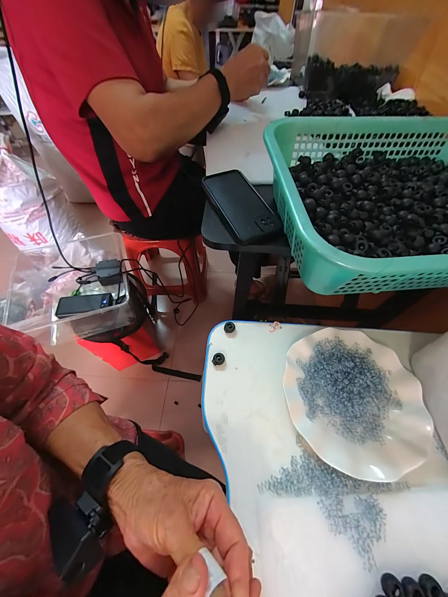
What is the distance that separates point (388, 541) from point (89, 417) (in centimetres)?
35.9

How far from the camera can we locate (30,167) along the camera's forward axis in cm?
98.7

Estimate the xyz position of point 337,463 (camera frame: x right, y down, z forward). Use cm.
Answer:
(13.4, 19.5, 26.2)

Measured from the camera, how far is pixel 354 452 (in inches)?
10.81

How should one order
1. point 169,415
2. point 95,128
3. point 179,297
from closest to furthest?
point 95,128 → point 169,415 → point 179,297

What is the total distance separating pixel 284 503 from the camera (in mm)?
255

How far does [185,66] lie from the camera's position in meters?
1.078

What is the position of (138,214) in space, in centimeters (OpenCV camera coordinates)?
(-25.6, -25.2, 66.7)

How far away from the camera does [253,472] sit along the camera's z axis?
27.0 centimetres

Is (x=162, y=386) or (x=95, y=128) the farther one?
(x=162, y=386)

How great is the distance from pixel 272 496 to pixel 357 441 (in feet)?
0.418

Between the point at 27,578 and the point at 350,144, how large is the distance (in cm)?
67.1

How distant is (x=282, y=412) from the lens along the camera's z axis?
306mm

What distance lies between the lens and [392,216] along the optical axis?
320 millimetres

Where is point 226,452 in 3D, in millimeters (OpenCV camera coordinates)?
(3, 196, 282)

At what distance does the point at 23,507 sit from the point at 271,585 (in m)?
0.260

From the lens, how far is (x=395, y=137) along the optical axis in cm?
37.3

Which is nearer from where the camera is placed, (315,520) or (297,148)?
(315,520)

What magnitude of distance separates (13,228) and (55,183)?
287 millimetres

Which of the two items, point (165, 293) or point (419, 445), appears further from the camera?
point (165, 293)

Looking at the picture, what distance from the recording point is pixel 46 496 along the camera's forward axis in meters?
0.234

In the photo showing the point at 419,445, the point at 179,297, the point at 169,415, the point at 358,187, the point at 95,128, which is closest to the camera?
the point at 419,445

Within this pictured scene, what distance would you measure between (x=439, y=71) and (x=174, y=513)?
1011 millimetres
